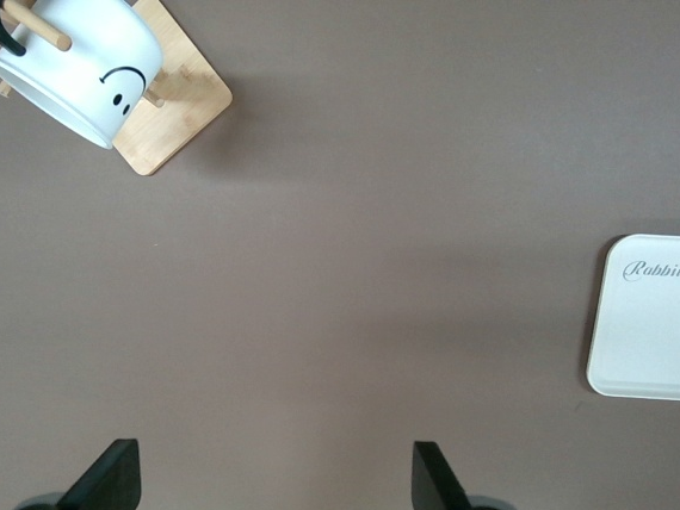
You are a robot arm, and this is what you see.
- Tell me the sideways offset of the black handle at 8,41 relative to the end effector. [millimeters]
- Left by 180 mm
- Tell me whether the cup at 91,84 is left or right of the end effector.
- Left
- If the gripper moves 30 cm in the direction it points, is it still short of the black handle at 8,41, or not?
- Nope
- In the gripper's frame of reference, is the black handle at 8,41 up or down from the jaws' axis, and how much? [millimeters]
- Up by 211 mm
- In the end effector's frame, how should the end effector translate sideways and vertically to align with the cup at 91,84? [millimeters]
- Left by 138 mm / up by 192 mm
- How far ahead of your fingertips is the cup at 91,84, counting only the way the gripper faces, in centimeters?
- 17.1 cm
